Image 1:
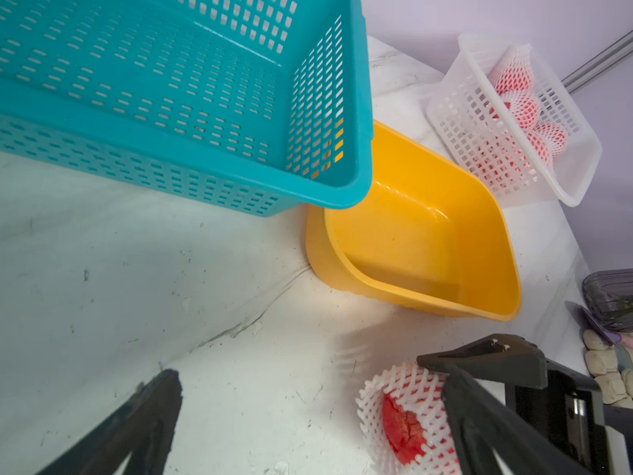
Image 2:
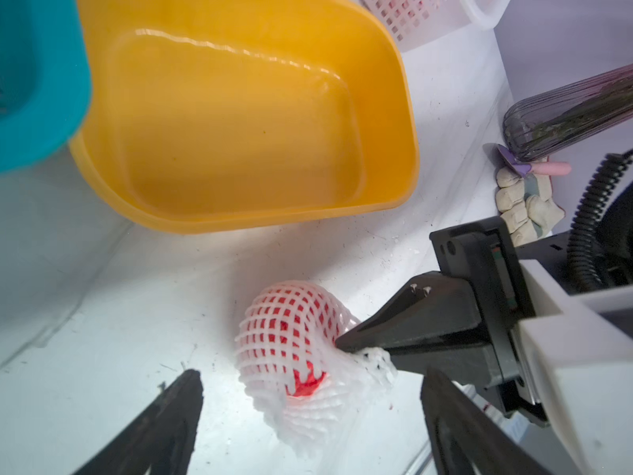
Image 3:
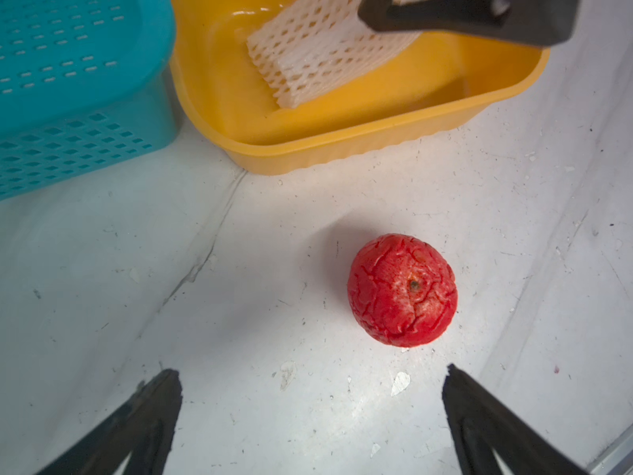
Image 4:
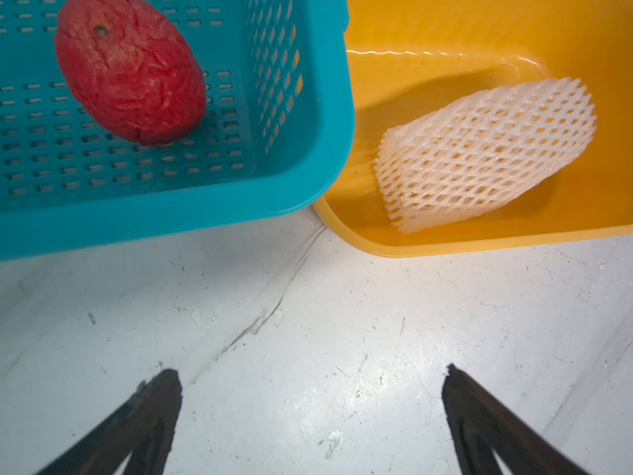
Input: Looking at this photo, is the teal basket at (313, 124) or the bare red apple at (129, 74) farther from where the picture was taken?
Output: The bare red apple
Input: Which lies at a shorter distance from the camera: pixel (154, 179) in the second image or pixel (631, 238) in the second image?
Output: Pixel (631, 238) in the second image
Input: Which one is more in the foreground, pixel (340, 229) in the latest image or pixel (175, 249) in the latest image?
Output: Pixel (340, 229) in the latest image
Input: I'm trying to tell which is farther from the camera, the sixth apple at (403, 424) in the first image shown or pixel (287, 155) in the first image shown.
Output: Pixel (287, 155) in the first image shown
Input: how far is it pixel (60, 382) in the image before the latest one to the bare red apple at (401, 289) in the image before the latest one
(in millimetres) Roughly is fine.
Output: 231 millimeters
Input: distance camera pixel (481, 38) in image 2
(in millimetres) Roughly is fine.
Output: 477 millimeters
